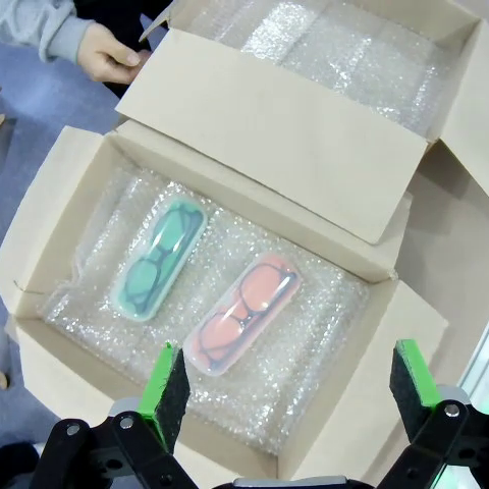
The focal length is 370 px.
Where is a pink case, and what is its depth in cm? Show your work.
Position in the image: (269, 282)
Endpoints: (196, 366), (287, 261)
Apparent span = √((287 - 196)² + (366 - 261)²) = 139 px
True span ≈ 17.0 cm
Distance = focal length × true span / apparent span = 370 × 17.0 / 139 = 45.3 cm
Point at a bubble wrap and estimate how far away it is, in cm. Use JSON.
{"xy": [256, 401], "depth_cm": 42.5}
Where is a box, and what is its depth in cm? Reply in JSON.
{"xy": [294, 134], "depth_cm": 39.0}
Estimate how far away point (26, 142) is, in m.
1.443
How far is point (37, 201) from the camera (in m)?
0.400
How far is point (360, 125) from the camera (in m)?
0.376
